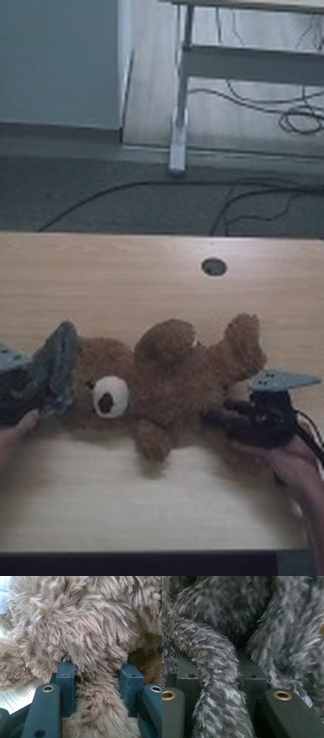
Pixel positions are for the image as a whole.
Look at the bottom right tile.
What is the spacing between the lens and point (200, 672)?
8.5 cm

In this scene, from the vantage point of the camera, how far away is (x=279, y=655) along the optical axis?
3.94 inches

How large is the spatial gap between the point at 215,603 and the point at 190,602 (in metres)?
0.01

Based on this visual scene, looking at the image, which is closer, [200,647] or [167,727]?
[167,727]

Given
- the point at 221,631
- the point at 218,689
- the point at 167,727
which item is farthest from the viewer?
the point at 221,631

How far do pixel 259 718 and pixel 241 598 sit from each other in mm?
50

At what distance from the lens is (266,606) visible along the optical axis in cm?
9.5

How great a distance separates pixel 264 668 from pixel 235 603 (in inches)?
1.23

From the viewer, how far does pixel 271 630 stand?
0.10m

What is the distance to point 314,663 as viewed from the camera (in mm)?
105

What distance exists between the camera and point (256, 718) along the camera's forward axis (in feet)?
0.28

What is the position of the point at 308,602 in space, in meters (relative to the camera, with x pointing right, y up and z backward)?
(0.025, 0.022, -0.093)

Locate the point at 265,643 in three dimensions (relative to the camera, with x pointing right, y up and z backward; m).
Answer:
(0.009, 0.006, -0.096)

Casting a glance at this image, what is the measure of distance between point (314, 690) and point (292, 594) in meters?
0.05

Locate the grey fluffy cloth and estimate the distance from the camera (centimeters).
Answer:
(222, 647), 9.1 centimeters

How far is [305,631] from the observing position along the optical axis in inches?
3.83

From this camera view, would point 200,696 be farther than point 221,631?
No

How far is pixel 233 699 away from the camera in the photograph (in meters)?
0.08
